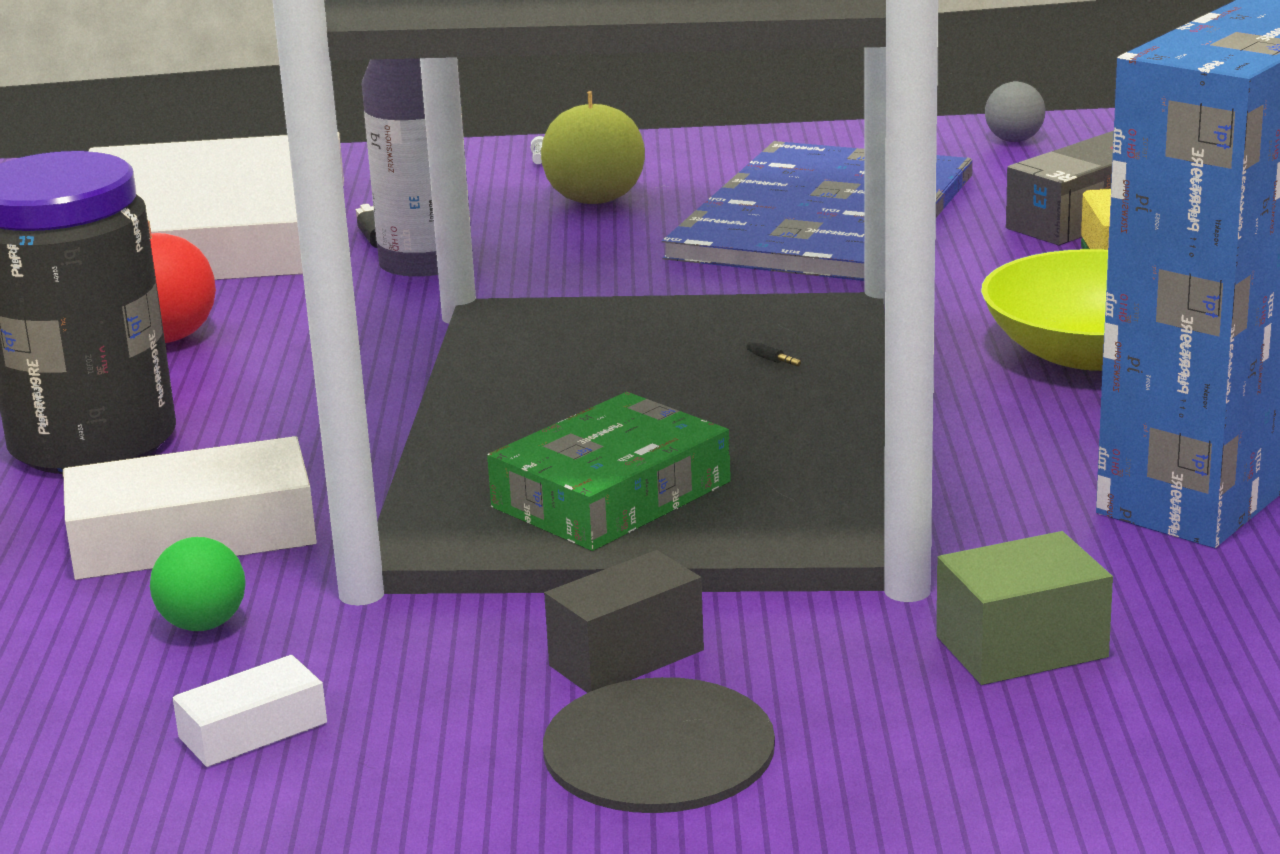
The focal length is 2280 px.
Input: Next, the distance between the ball at (197, 583) and the spot at pixel (960, 157). Use cm. Digits only.
Output: 68.9
Input: what is distance of the block at (249, 710) to the camera
Use cm. Digits only.
Output: 87.3
Input: What is the distance between the camera and the spot at pixel (887, 410) in cm? Digits only.
Output: 93.5
